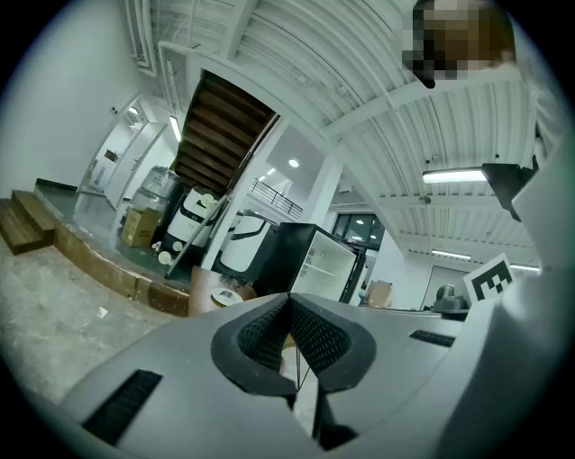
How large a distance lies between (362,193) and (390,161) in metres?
1.219

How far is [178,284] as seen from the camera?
1.495 m

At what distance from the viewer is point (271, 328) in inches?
3.17

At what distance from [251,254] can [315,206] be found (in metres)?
1.411

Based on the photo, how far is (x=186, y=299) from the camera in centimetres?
138.4

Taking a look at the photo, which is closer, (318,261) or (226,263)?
(318,261)

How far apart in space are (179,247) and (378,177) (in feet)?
15.701

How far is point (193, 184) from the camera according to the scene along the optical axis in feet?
10.843

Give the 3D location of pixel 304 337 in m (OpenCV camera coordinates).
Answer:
(0.011, 0.076, 0.080)

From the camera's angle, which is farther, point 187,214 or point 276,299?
point 187,214

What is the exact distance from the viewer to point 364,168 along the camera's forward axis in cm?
302.5

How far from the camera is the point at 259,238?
2.419 meters

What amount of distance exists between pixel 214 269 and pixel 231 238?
591 mm

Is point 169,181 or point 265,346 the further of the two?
point 169,181

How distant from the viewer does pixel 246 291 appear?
94.8 centimetres

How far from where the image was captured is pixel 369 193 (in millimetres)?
3316

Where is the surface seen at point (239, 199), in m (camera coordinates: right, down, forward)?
(-0.672, -0.421, 1.815)

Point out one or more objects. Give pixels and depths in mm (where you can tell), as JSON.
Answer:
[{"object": "fridge", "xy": [333, 265], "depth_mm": 1096}, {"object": "plate", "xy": [224, 297]}]
